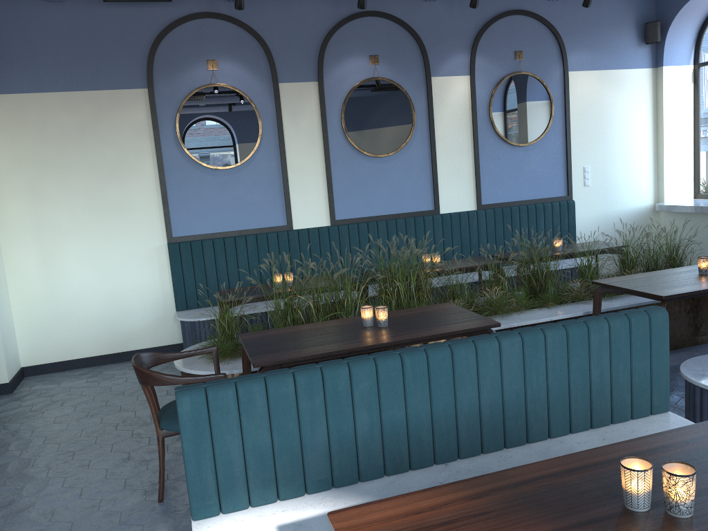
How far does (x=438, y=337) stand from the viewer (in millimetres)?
3453

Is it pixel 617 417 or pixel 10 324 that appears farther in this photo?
pixel 10 324

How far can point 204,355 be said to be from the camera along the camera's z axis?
4.39m

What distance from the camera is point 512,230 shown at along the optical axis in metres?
7.28

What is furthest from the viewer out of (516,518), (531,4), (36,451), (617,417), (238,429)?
(531,4)

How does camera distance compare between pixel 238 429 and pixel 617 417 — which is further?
pixel 617 417

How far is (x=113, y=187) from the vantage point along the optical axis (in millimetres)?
6021

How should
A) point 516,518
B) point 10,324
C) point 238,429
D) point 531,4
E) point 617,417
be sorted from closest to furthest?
point 516,518, point 238,429, point 617,417, point 10,324, point 531,4

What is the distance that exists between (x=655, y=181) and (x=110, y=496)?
7.27 meters

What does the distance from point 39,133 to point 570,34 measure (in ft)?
19.4

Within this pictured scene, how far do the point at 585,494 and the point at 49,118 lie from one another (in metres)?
5.76

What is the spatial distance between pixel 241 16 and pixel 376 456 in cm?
511

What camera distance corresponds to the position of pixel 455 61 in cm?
690

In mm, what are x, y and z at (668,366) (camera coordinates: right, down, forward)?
(1460, 471, 2849)

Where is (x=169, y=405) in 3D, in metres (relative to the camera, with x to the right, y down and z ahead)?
(-1.05, 0.80, 3.48)

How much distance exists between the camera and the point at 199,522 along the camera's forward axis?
2281 millimetres

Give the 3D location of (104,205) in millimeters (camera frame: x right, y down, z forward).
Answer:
(-2447, -587, 6018)

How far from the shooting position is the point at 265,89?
6333mm

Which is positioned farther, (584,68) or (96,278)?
(584,68)

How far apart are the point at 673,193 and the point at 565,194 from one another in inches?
60.5

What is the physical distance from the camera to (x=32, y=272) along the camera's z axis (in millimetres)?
5899

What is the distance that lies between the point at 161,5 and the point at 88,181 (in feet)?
6.06

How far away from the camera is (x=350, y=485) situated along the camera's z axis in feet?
8.05
